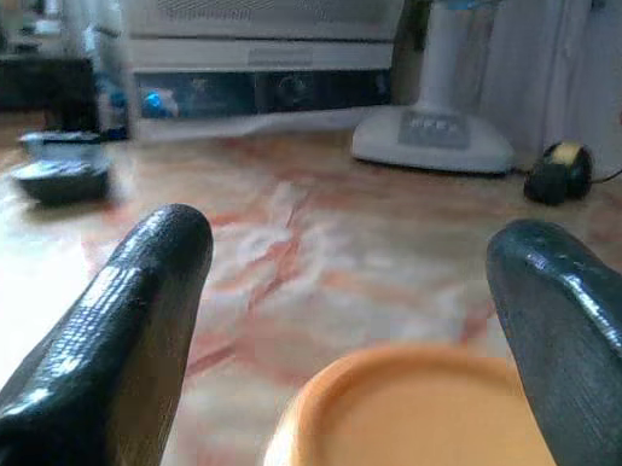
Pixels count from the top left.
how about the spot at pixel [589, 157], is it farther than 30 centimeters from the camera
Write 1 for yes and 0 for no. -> 1
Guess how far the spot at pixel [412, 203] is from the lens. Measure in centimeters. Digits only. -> 57
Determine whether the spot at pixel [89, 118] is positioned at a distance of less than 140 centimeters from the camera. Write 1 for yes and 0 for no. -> 1
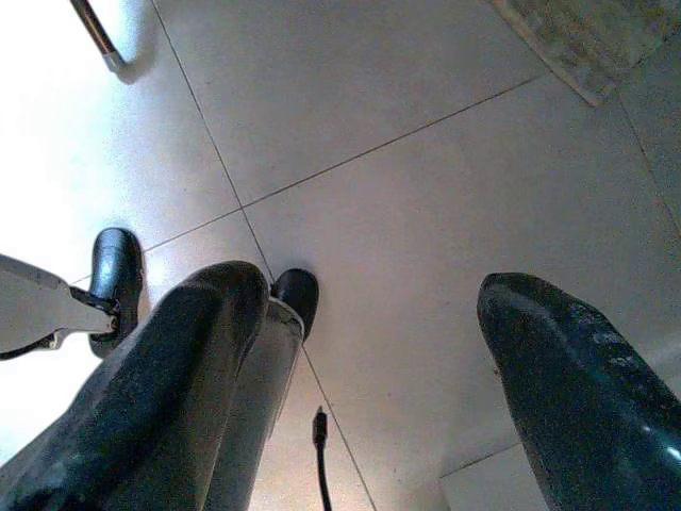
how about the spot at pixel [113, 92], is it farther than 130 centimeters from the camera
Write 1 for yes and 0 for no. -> 0
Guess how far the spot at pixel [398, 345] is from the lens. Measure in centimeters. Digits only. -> 64
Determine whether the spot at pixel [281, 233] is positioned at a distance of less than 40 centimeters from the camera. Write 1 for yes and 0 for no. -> 0
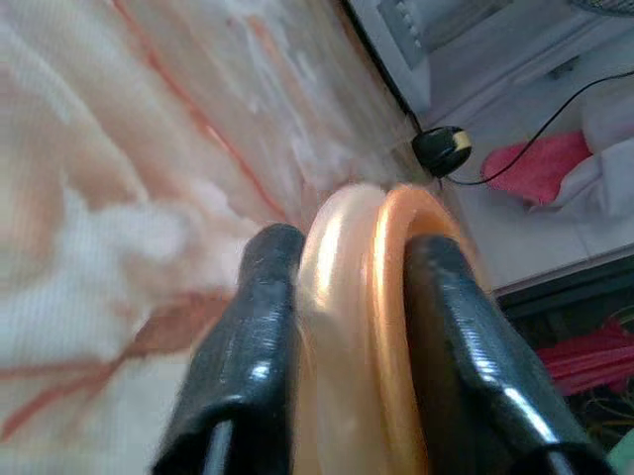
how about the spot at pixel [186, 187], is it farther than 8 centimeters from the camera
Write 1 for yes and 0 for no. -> 1
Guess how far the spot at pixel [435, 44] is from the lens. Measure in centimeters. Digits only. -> 81
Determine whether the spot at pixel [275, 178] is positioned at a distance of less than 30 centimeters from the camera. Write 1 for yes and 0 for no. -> 1
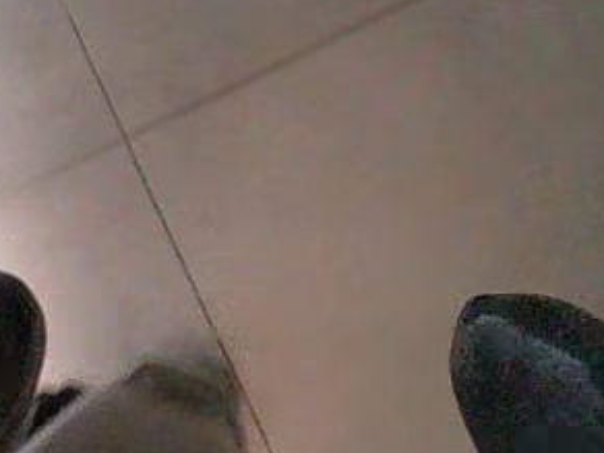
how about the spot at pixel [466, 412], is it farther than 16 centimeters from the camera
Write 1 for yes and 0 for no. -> 0
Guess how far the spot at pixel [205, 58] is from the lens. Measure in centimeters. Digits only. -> 62
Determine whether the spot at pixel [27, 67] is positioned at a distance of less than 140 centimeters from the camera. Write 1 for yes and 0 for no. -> 1
